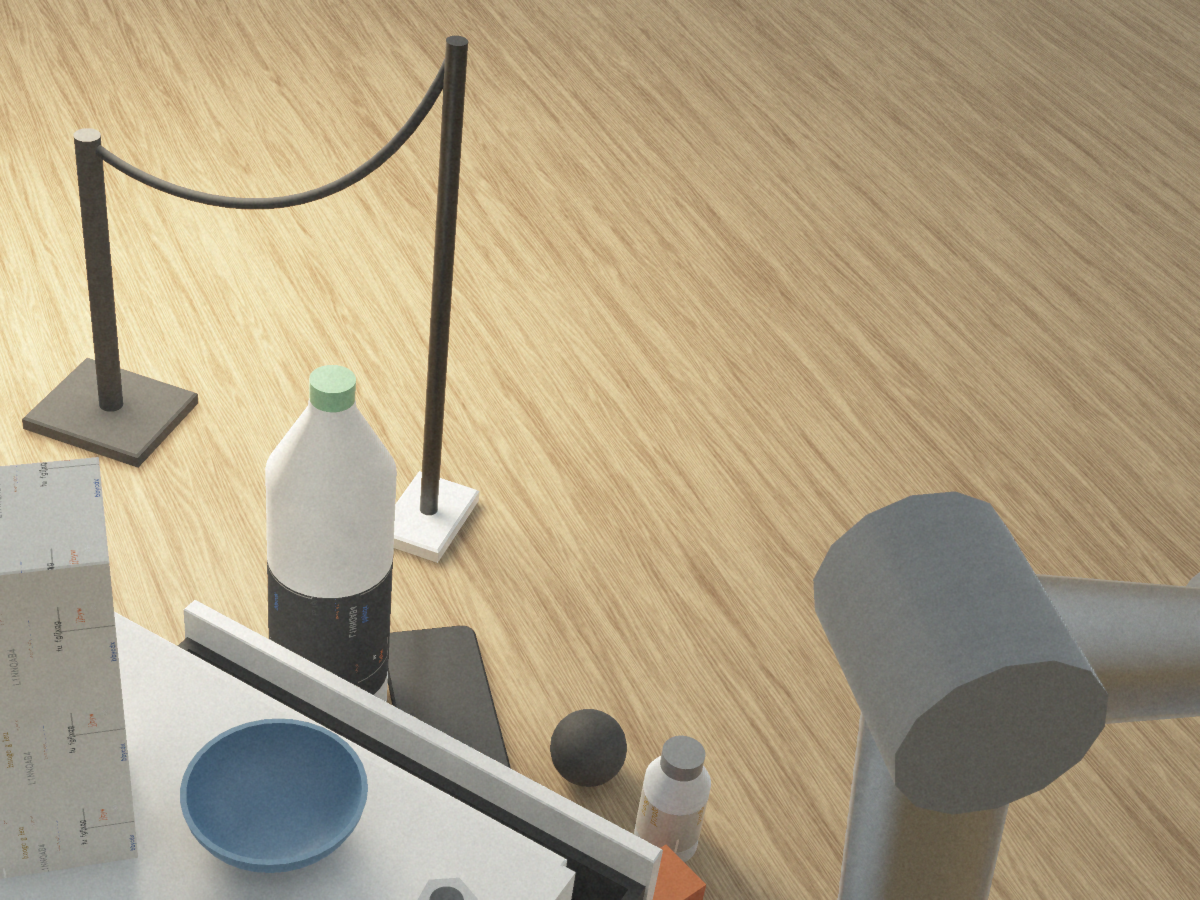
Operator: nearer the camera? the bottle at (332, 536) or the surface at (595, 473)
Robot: The bottle at (332, 536).
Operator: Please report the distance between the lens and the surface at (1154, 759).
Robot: 137.5 centimeters.
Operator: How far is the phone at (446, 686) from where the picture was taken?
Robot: 134.2 centimeters.
